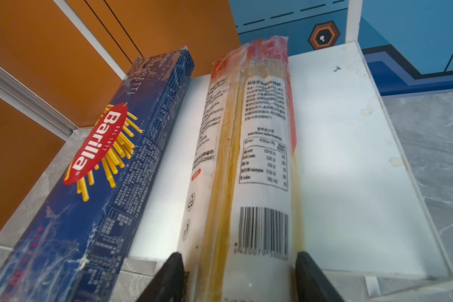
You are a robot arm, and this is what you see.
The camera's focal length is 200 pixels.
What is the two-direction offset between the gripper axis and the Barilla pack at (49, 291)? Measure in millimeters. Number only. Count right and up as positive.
-104, -28
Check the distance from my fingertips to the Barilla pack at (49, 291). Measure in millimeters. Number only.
108
